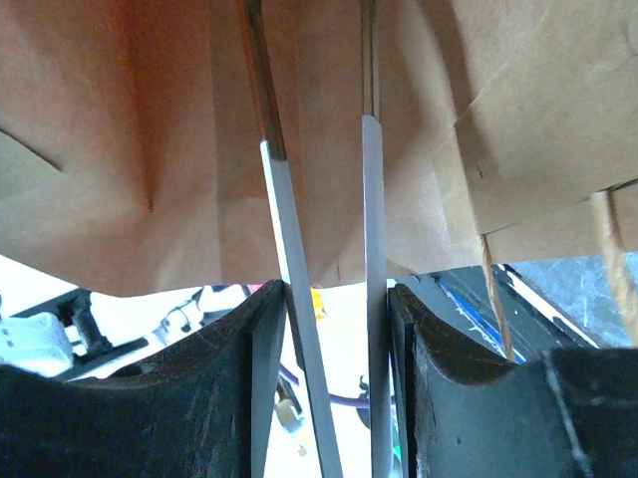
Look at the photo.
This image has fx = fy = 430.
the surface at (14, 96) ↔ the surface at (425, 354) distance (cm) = 13.6
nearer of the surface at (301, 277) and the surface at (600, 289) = surface at (301, 277)
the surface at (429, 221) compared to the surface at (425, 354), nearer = surface at (425, 354)
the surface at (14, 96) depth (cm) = 13.2
